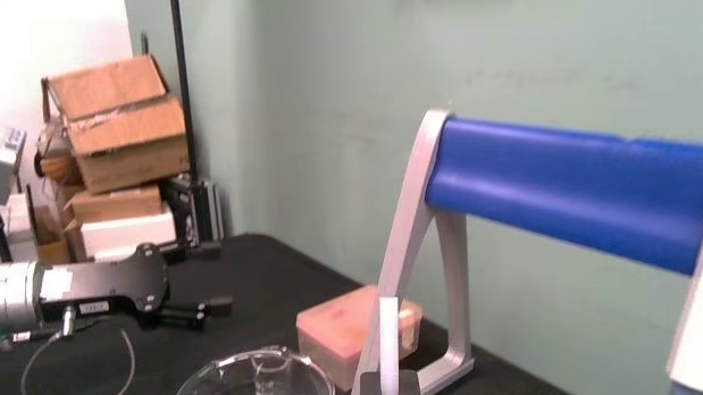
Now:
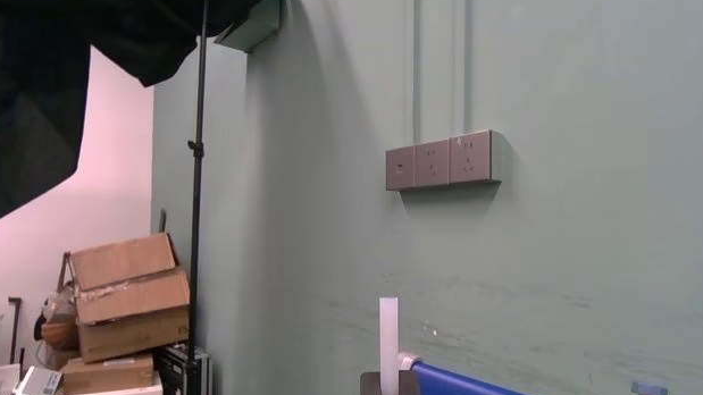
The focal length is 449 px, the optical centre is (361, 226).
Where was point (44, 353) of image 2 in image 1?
[51, 189]
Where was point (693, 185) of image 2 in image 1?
out of view
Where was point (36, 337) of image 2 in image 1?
[39, 174]
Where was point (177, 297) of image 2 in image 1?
[172, 125]
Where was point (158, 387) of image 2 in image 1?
[168, 215]
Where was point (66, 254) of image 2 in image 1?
[44, 81]
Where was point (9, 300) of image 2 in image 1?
hidden
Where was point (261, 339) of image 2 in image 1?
[265, 163]
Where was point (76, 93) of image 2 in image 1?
out of view
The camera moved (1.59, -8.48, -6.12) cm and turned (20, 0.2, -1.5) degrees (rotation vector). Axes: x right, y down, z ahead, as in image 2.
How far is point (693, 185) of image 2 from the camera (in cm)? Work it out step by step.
Match in image 1: out of view, so can't triangulate
Depth by eye ~ 56.4 cm
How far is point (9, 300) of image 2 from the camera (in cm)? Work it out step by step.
Match in image 1: hidden, so can't triangulate
Depth by eye ~ 214.0 cm
